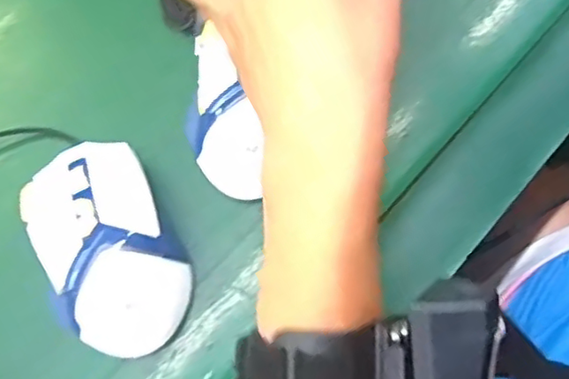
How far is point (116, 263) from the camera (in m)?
0.32
